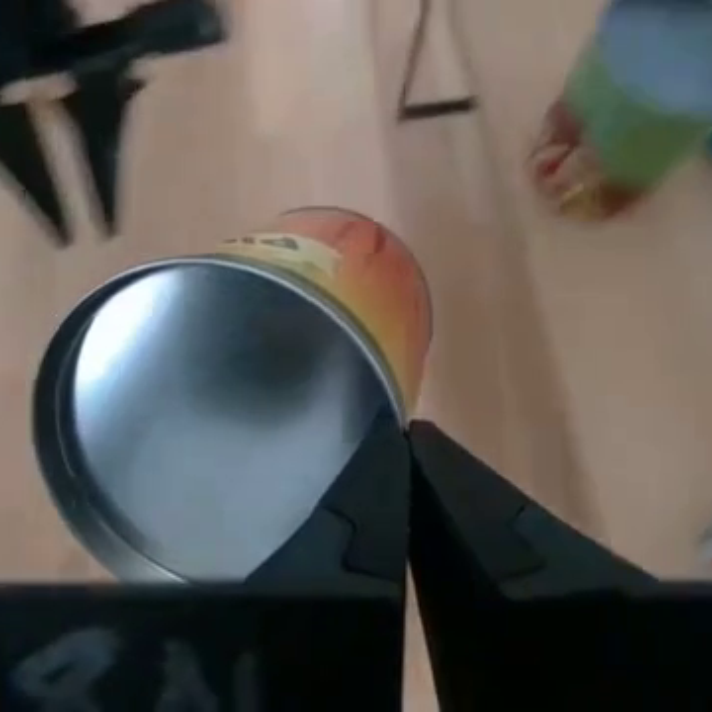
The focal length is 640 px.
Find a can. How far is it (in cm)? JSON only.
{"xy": [669, 68], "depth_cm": 23.4}
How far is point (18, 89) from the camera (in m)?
0.289
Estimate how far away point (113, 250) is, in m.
0.446
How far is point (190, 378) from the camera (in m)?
0.134
